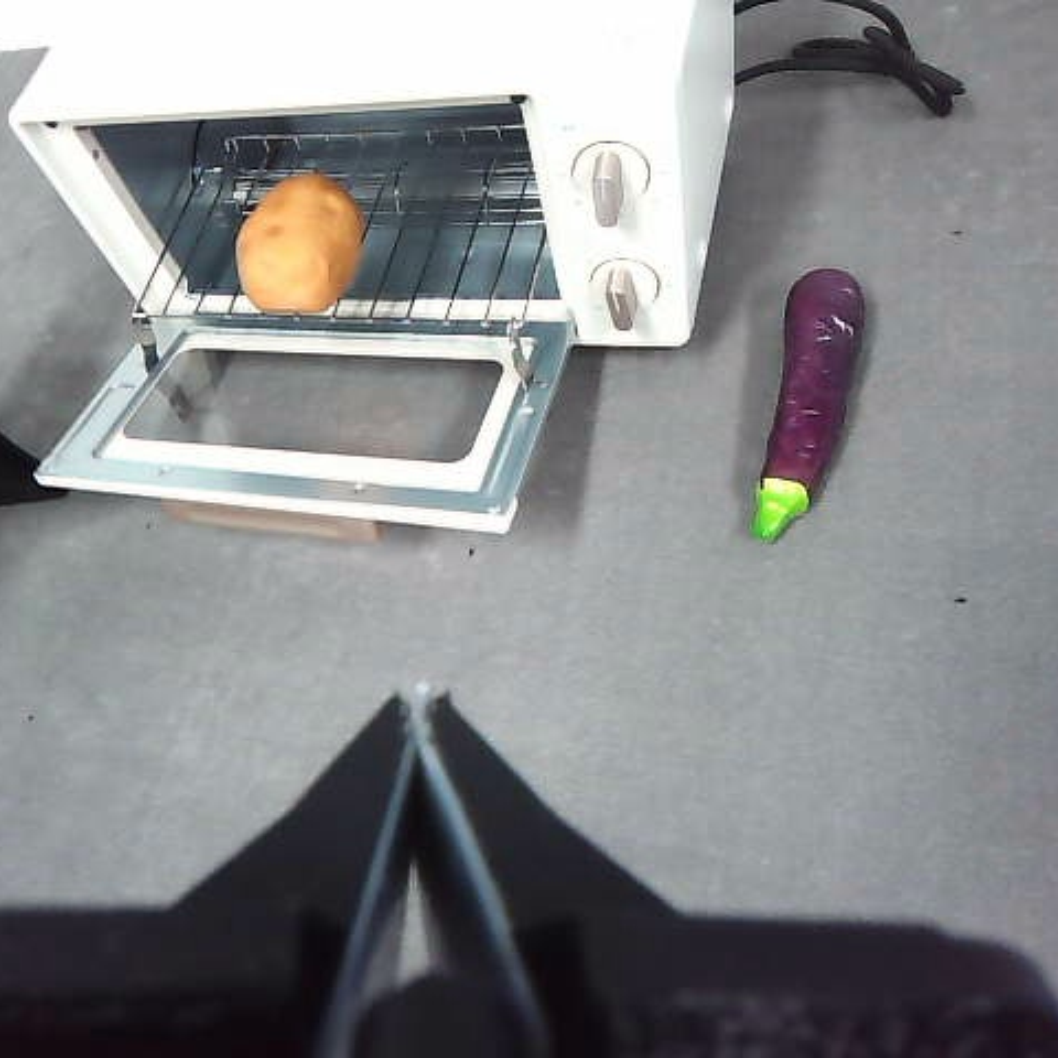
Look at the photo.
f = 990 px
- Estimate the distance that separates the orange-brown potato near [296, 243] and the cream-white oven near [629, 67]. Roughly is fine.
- Straight line: 0.19 m.
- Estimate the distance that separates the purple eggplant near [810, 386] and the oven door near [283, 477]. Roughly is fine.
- Straight line: 0.29 m.
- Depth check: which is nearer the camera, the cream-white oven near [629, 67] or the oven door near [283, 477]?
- The nearer one is the cream-white oven.
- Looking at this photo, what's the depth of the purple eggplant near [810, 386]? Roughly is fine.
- It's roughly 0.53 m from the lens.
